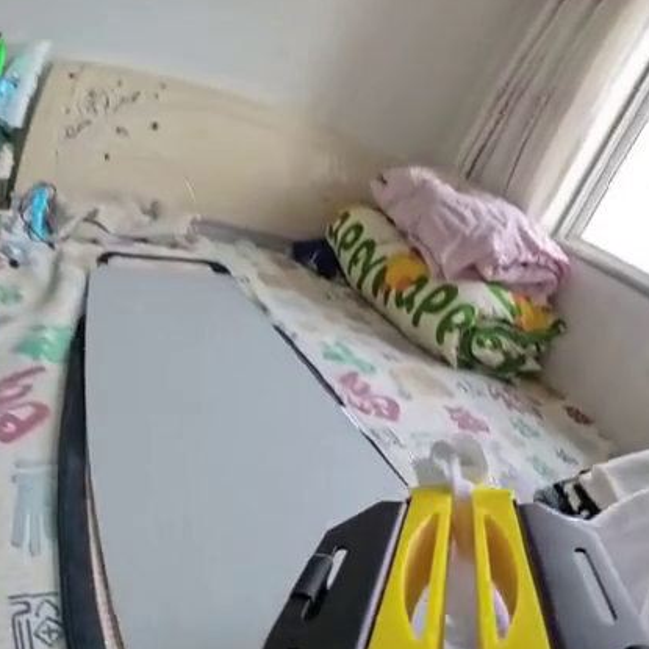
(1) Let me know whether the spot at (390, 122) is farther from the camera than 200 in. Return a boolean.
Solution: false
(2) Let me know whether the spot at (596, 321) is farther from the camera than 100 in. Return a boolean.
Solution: false
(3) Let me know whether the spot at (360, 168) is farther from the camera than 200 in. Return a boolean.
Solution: false
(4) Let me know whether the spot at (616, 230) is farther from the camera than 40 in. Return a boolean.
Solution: true
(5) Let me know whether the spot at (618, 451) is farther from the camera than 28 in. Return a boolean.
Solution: true
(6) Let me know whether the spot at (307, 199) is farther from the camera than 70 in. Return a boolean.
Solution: true
